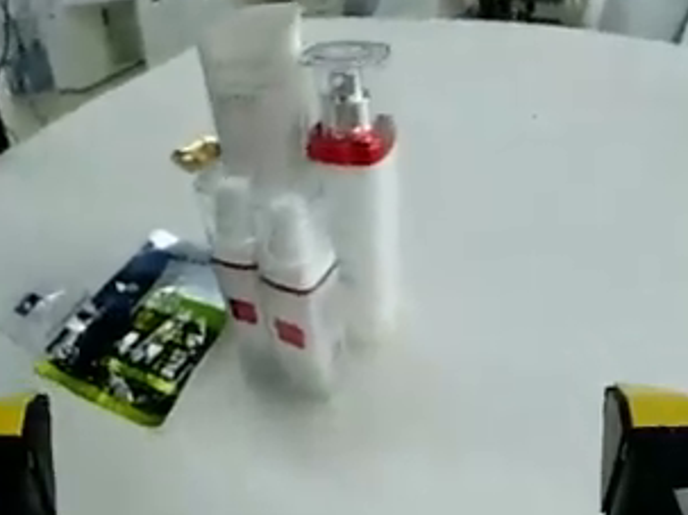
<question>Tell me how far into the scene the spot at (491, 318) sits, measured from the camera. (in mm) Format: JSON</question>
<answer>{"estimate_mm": 294}</answer>
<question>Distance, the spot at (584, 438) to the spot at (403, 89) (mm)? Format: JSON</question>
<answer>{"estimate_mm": 530}</answer>
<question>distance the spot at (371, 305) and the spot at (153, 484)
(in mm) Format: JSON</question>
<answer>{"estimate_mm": 153}</answer>
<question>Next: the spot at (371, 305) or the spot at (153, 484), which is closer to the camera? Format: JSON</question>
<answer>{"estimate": "spot at (153, 484)"}</answer>
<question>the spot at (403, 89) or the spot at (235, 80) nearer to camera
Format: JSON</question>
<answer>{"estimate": "spot at (235, 80)"}</answer>
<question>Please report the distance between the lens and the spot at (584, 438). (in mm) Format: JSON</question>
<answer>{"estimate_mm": 217}</answer>
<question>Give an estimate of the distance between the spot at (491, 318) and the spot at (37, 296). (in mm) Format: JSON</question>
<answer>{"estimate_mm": 338}</answer>
